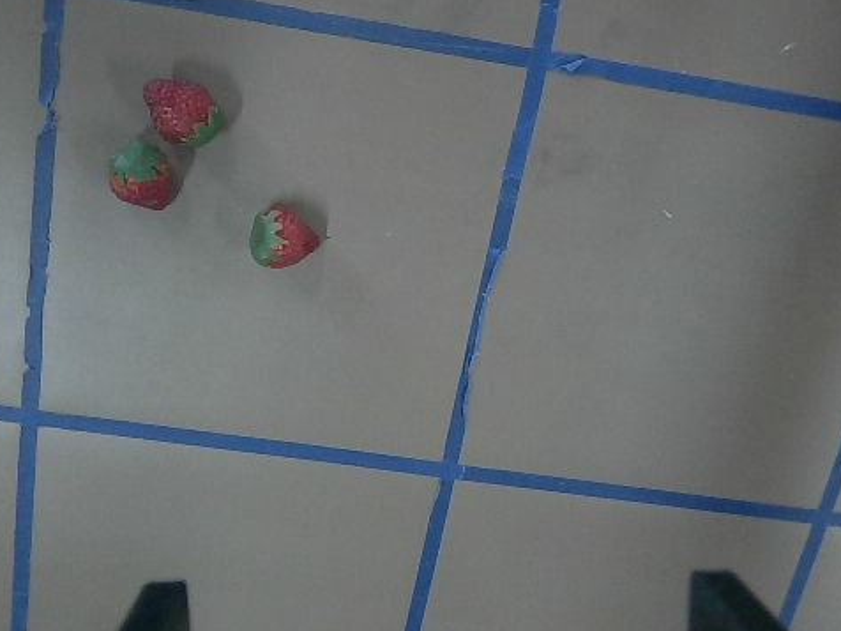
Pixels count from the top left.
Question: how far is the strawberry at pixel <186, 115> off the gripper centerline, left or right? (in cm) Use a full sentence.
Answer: Laterally, the strawberry at pixel <186, 115> lies away from the gripper tips by 10.3 cm left.

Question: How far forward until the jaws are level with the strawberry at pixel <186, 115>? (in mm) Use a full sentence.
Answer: Looking down the gripper's axis, the fingertips are behind the strawberry at pixel <186, 115> by 243 mm.

